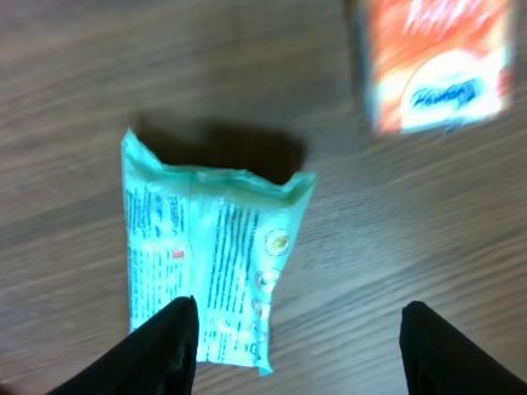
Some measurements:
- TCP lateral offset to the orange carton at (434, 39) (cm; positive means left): -4.6
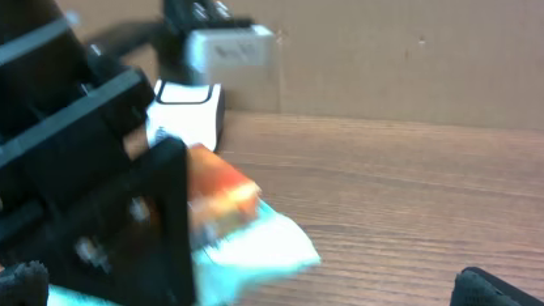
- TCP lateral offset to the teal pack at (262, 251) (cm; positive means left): -0.5
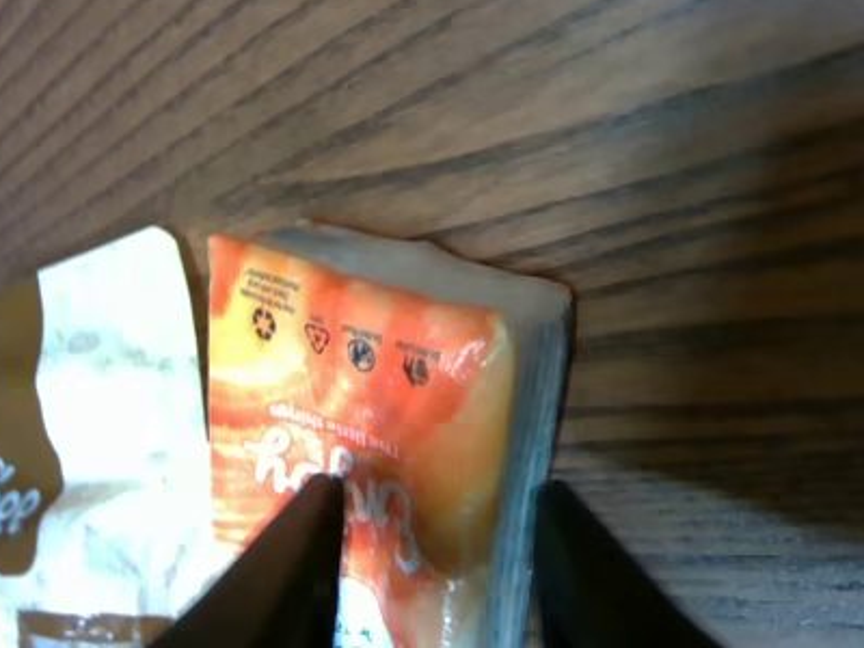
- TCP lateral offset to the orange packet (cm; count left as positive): 0.9
